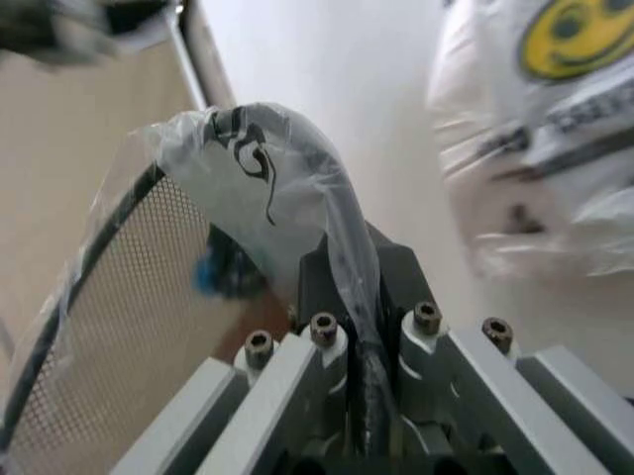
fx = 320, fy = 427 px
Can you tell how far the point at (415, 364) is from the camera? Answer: Depth: 8.9 centimeters.
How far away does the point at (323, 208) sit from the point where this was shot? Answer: 11.9 centimeters from the camera.
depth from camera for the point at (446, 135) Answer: Around 38.9 centimeters.
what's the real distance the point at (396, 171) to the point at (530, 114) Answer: Somewhere around 24.3 centimeters.
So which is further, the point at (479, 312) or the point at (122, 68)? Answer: The more distant is the point at (122, 68).
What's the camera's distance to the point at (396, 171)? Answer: The point at (396, 171) sits about 54.5 centimeters away.
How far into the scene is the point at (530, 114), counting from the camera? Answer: Its depth is about 31.2 centimeters.
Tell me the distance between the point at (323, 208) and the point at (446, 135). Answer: Approximately 32.4 centimeters.
